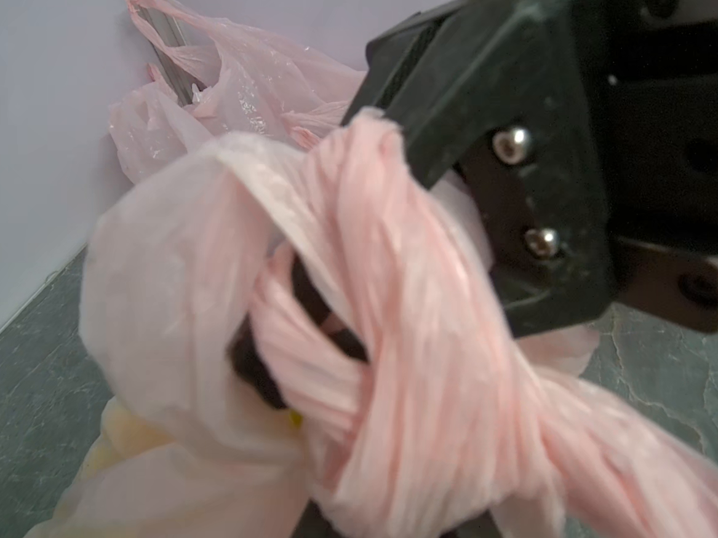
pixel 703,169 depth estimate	6.5 centimeters
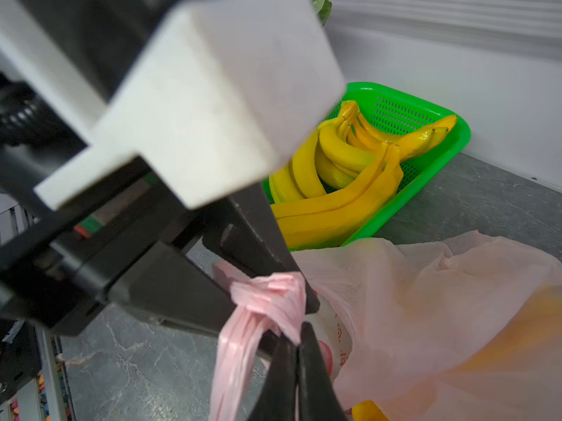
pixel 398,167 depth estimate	30.3 centimeters
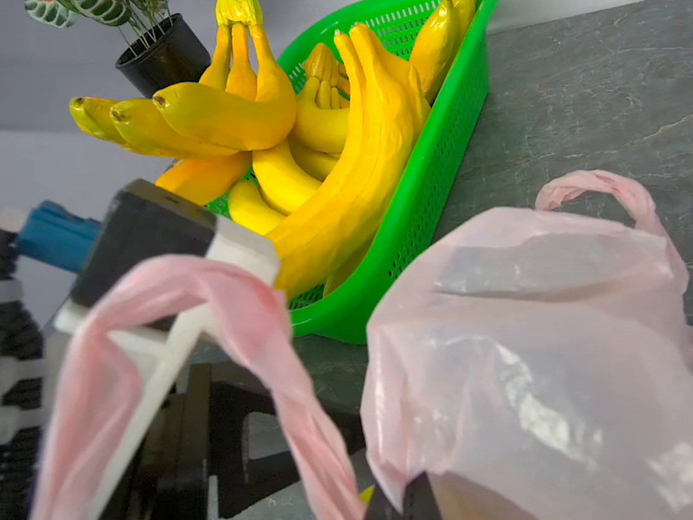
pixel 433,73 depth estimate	34.1 centimeters
